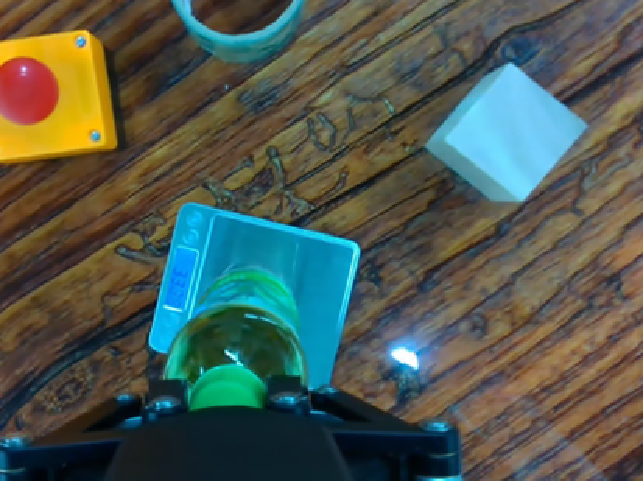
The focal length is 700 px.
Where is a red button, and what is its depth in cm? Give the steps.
Location: (39, 95)
Opposite edges: (24, 56), (24, 123)
Size in pixels = 123 - 56 = 67 px
True size ≈ 3.9 cm
Distance = focal length · true size / size in pixels = 700 · 3.9 / 67 = 40.7 cm
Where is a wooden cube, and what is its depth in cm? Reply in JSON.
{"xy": [503, 133], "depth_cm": 41.4}
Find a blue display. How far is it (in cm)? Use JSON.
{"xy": [179, 282], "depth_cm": 48.0}
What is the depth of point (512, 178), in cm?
41.4
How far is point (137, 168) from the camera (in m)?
0.490
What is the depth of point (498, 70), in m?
0.428
